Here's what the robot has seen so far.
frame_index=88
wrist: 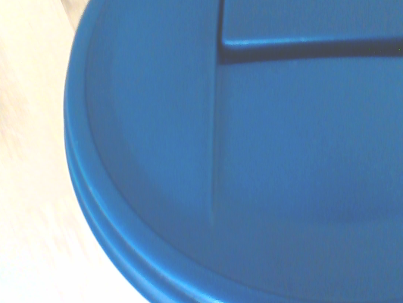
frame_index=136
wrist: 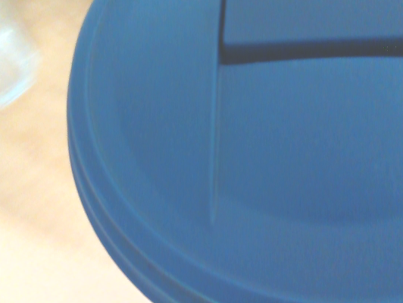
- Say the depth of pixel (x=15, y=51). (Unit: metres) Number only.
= 0.428
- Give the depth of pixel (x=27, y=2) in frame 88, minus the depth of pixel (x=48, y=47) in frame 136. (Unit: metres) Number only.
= -0.060
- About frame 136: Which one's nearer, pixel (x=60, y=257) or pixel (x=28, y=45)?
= pixel (x=60, y=257)
